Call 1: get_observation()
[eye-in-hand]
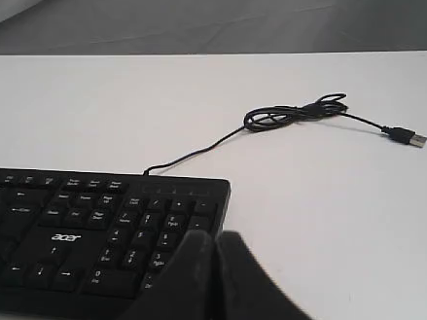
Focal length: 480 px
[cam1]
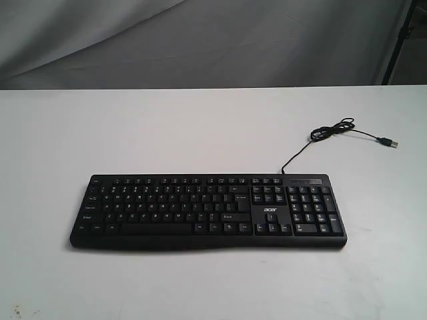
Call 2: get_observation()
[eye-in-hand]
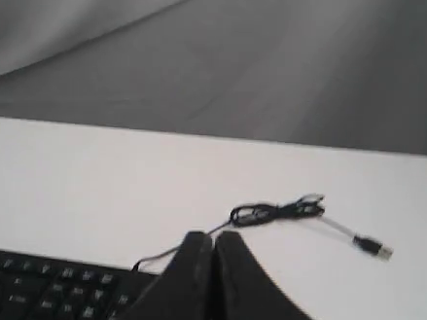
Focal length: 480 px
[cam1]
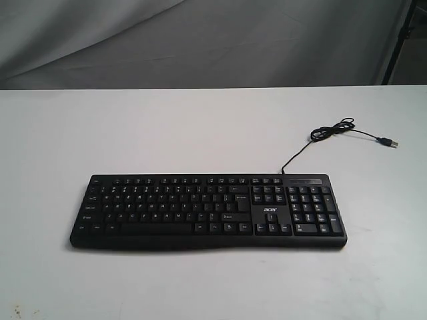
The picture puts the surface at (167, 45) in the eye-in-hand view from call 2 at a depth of 46 in.
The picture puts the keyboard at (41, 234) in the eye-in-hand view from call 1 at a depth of 15 in.
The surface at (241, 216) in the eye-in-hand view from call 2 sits 22 in from the camera.
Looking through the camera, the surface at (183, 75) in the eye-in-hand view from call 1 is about 25 in away.
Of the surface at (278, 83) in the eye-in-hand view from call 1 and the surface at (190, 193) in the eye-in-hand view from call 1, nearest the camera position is the surface at (190, 193) in the eye-in-hand view from call 1.
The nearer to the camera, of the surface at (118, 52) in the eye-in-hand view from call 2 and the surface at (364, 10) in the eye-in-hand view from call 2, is the surface at (364, 10) in the eye-in-hand view from call 2.
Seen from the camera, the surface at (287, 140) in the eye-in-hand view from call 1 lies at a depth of 19 in.
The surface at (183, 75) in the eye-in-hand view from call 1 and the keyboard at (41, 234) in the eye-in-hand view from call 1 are 13 in apart.
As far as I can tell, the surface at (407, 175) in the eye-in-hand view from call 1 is 17 in from the camera.
